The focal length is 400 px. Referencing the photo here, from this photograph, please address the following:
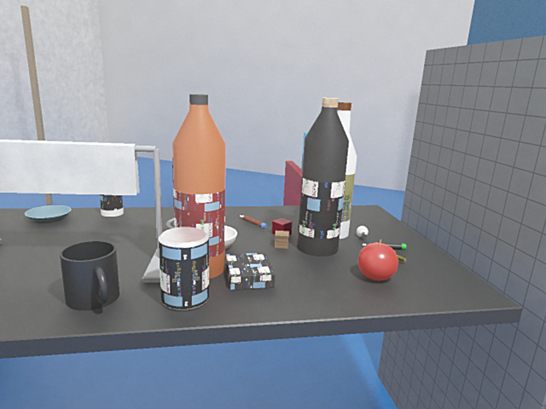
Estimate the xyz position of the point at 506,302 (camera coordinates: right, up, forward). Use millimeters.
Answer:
(393, -164, 668)

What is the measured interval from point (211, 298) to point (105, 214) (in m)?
0.48

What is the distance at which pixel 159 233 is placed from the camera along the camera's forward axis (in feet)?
2.38

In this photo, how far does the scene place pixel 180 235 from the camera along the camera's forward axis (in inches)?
23.37

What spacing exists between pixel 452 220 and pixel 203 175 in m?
0.65

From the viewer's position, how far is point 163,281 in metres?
0.59

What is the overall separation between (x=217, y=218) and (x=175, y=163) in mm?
116

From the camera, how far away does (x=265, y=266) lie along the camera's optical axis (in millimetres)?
697

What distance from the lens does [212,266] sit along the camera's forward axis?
69.5cm

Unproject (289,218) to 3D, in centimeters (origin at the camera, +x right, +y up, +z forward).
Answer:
(4.3, -3.6, 102.6)

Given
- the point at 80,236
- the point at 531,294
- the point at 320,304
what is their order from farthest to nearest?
the point at 80,236, the point at 531,294, the point at 320,304

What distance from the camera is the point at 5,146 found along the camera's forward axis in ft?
2.16

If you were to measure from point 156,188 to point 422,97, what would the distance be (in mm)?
782

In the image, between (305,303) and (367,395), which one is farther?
(367,395)

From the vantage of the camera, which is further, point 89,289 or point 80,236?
point 80,236

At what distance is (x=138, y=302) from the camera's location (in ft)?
2.01

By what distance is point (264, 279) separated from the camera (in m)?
0.67
